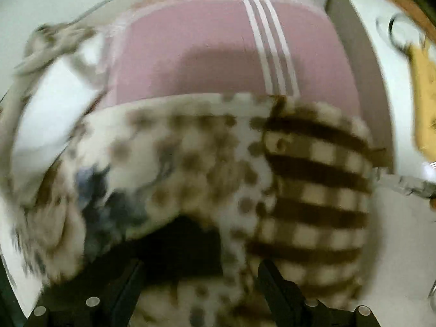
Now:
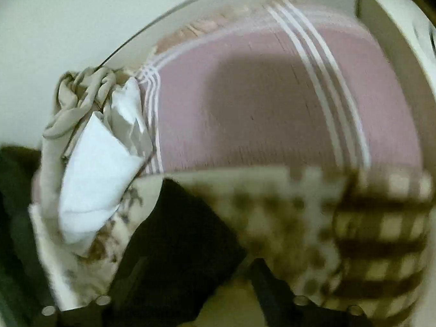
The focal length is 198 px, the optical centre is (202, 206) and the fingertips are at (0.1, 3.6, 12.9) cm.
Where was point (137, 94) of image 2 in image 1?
[105, 43]
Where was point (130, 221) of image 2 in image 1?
[76, 156]
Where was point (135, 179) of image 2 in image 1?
[87, 114]
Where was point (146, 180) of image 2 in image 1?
[96, 113]
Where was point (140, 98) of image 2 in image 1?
[104, 47]
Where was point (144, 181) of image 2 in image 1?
[94, 114]
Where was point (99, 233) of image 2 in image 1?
[47, 175]
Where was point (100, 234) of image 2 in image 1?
[48, 176]
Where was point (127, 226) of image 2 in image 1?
[73, 161]
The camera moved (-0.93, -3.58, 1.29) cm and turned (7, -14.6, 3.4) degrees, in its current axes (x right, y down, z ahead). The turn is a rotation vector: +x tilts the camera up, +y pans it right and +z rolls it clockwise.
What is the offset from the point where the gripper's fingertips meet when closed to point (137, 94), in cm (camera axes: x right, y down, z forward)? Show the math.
Same point in image 1: (105, 43)
Lens distortion: too large to triangulate
Depth by eye: about 16.0 cm
Right of the camera: about -6.1 cm
Down from the camera: about -10.7 cm
Offset = (right, down, depth) - fingertips = (-6.1, -10.7, 16.0) - (0.1, 3.6, 12.9) = (-6.2, -14.3, 3.1) cm
If I closed now, would that point be between the fingertips? no
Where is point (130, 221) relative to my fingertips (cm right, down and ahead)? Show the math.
Same point in image 1: (76, 156)
Lens distortion: too large to triangulate
Depth by eye: about 17.6 cm
Right of the camera: about -6.7 cm
Down from the camera: about 1.4 cm
Offset = (right, down, depth) - fingertips = (-6.7, 1.4, 17.6) - (0.1, 3.6, 12.9) = (-6.8, -2.2, 4.7) cm
If I closed now, would that point be between the fingertips? no
